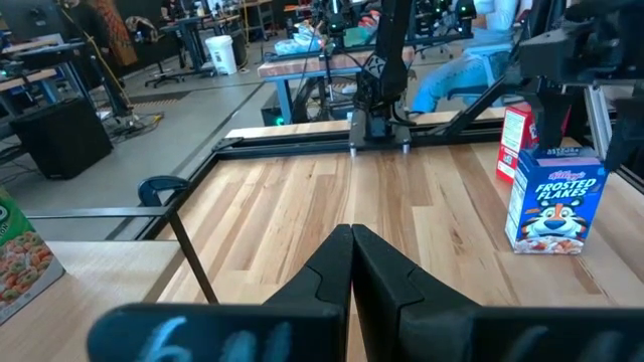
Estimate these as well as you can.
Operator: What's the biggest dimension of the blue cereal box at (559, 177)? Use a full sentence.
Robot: The physical length of the blue cereal box at (559, 177) comes to roughly 12.6 centimeters.
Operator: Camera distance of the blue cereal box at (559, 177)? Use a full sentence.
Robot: The blue cereal box at (559, 177) has a depth from the camera of 33.7 centimeters.
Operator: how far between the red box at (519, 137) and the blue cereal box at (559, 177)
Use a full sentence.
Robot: The distance separating the red box at (519, 137) and the blue cereal box at (559, 177) is roughly 15.4 centimeters.
